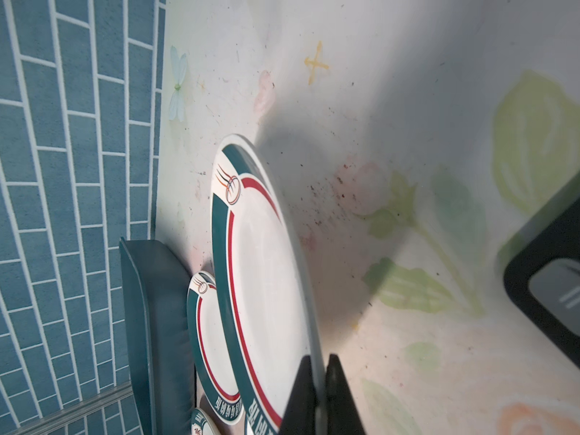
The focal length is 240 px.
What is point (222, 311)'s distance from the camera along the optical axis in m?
0.236

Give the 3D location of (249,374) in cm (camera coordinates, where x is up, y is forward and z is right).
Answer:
(-11.6, 19.3, -3.1)

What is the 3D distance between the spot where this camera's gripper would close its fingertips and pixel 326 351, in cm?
10.7

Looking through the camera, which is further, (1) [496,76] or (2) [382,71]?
(2) [382,71]

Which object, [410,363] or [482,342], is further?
[410,363]

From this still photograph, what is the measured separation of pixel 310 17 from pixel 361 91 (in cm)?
7.5

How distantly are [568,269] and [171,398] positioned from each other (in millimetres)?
521

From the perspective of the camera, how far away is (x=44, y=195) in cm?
50.1

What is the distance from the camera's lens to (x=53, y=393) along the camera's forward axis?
0.745m

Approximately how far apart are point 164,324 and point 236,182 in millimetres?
316

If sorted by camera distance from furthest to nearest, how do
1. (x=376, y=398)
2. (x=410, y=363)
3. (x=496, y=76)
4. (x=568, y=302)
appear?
(x=376, y=398)
(x=410, y=363)
(x=496, y=76)
(x=568, y=302)

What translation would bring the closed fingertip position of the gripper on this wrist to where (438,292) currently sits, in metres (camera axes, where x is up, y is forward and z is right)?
(0.018, 0.026, 0.068)

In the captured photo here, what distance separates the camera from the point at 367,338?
6.08 inches

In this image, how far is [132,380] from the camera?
58.5 cm

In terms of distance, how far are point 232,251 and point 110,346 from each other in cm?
80.5

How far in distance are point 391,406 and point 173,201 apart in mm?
458

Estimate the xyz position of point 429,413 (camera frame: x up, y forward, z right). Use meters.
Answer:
(-0.102, 0.124, 0.077)

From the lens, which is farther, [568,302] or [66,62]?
[66,62]

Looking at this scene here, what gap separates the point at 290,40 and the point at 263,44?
0.040 meters

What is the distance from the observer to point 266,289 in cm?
16.6

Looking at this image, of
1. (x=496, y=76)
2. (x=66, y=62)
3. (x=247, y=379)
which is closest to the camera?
(x=496, y=76)

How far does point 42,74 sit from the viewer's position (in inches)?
16.79

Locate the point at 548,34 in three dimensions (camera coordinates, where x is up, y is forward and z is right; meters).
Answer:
(0.064, 0.084, 0.097)

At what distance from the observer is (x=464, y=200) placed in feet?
0.350

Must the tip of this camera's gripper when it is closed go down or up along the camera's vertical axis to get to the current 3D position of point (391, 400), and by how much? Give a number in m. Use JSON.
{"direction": "down", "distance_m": 0.053}

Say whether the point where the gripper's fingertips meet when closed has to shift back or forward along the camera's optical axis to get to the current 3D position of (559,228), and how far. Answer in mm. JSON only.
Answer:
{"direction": "back", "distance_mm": 17}

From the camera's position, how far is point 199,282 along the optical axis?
1.192 feet
